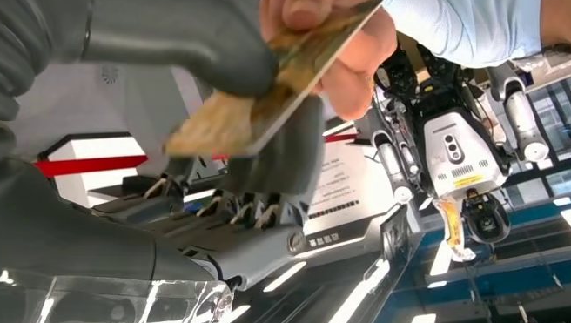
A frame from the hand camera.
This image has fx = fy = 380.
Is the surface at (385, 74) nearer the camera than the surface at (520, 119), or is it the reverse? The surface at (520, 119).
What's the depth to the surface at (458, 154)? Approximately 5.3 ft.
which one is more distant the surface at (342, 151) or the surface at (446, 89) The surface at (342, 151).
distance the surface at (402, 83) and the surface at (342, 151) Approximately 17.6 ft.
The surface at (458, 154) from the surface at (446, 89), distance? Approximately 1.1 ft.
